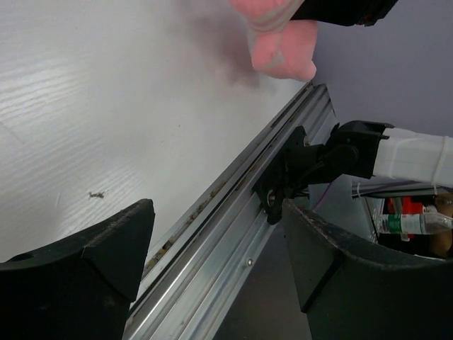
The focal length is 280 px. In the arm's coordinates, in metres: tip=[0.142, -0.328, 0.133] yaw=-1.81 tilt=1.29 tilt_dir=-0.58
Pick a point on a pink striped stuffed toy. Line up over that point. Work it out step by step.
Pink striped stuffed toy: pixel (282, 47)
Where the gripper would land: (108, 217)
Gap right in the image ≈ 0.140 m
Gap up in the image ≈ 0.196 m
Image right, in the arm's axes = (cos(yaw), sin(yaw)) = (cos(-1.81), sin(-1.81)) = (-0.237, -0.972)
Image up, in the arm's axes = (-sin(yaw), cos(yaw)) = (0.972, -0.237)
Move = gap right × image right + gap up × image up = 0.140 × (-0.237, -0.972) + 0.196 × (0.972, -0.237) = (0.157, -0.183) m
Goal = tip + move = (0.142, -0.328) + (0.157, -0.183) = (0.299, -0.511) m
Distance to move = √(0.157² + (-0.183)²) = 0.241 m
Already lined up (within 0.02 m)? 0.241 ≥ 0.02, so no
